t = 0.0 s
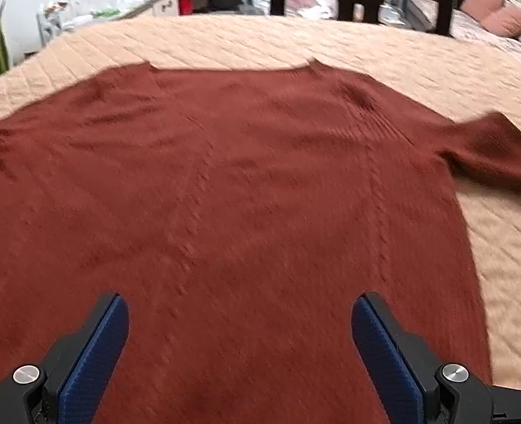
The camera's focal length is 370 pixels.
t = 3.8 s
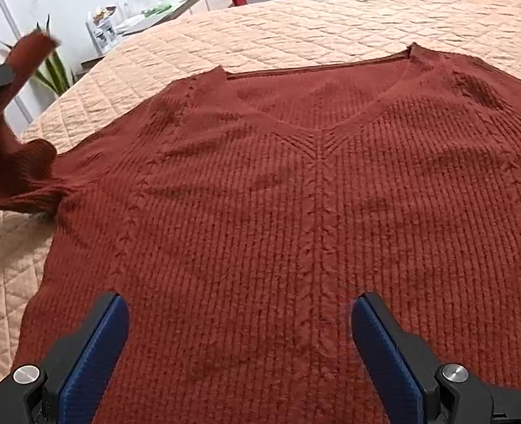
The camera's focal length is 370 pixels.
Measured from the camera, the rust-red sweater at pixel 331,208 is 19.1 centimeters away.
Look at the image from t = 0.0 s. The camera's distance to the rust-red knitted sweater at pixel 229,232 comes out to 19.7 centimeters.
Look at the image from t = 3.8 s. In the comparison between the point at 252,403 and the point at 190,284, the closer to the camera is the point at 252,403.
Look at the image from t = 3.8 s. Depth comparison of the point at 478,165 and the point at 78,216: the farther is the point at 78,216.
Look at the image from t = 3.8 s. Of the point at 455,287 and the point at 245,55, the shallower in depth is the point at 455,287.
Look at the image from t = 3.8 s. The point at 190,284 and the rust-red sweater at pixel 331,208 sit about 8.1 centimeters from each other.
